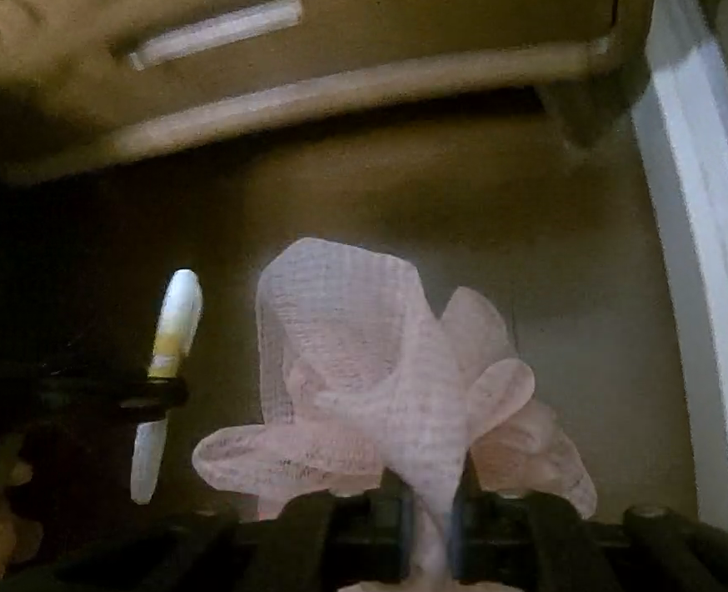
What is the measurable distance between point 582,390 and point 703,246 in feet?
0.46

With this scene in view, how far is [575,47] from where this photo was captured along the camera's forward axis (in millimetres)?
366

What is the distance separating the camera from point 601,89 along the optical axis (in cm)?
47.6

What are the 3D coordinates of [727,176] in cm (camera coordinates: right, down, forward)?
(22.4, -7.8, 33.4)

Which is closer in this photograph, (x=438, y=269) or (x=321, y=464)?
(x=321, y=464)

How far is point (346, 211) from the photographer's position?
0.53 metres

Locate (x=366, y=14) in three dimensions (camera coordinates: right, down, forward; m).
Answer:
(-0.002, -0.165, 0.339)

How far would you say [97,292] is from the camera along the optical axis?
1.894 ft

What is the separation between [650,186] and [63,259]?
56.8cm

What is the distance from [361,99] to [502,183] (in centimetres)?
15.0

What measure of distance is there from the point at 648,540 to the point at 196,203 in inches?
21.71

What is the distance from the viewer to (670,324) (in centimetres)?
41.9

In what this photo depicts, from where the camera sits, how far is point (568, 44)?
0.36 m

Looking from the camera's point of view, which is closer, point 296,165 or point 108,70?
point 108,70

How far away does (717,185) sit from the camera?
34.0 cm

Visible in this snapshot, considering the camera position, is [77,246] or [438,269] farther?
[77,246]

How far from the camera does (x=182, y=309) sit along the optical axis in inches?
15.25

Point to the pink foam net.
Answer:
(395, 386)
